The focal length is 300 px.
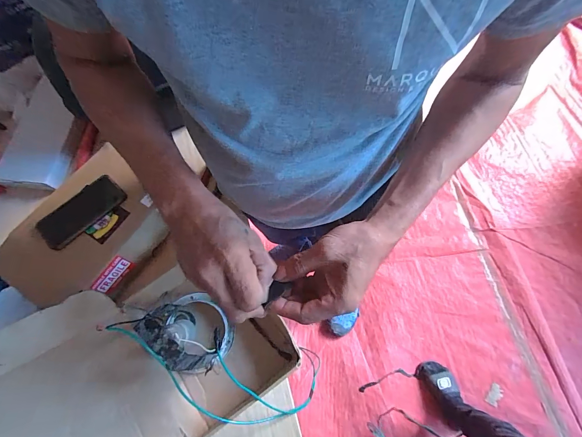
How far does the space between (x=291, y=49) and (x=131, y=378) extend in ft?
1.876

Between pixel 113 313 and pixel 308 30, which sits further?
pixel 113 313

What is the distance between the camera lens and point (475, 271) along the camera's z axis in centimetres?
137.3

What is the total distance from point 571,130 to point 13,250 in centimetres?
231.4

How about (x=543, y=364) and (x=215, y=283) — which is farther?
(x=543, y=364)

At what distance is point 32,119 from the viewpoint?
81.4 centimetres

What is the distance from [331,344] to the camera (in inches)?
51.66

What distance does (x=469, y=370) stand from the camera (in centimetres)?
124.1

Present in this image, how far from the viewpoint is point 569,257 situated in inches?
55.03

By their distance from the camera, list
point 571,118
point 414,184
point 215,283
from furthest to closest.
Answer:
point 571,118 > point 414,184 > point 215,283

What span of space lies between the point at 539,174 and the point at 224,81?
1806 millimetres

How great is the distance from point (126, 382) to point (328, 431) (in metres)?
0.998

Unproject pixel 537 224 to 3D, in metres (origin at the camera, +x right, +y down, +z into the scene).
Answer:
(1.167, 0.028, 1.430)

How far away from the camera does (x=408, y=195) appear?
332mm

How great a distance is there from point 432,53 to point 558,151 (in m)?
1.842

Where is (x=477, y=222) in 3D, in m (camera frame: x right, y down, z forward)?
(0.887, 0.017, 1.441)

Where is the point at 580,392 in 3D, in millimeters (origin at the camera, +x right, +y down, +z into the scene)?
(1214, 728, 1267)

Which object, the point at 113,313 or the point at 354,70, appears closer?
the point at 354,70

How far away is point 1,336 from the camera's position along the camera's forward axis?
0.462 metres

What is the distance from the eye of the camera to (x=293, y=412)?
1.781 feet

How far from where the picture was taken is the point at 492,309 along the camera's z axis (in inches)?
51.40

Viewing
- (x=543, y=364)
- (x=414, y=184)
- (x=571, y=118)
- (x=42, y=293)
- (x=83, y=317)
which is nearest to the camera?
(x=414, y=184)

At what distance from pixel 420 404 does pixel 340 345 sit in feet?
1.219
